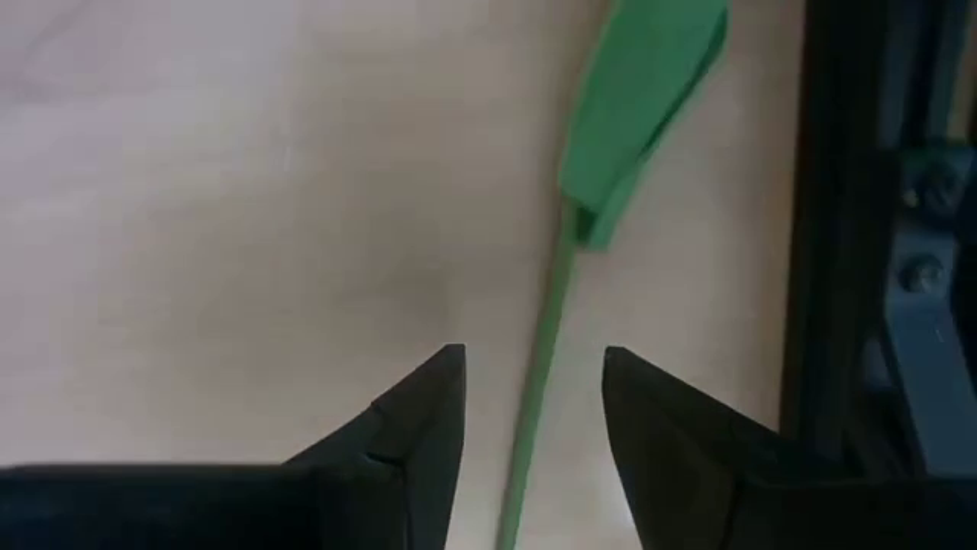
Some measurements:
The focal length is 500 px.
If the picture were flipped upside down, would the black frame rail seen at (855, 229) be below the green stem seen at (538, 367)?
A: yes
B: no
A: yes
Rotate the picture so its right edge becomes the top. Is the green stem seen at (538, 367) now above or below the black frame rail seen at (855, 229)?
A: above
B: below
B: below
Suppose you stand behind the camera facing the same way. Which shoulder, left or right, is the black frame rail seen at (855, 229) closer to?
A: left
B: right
B: right
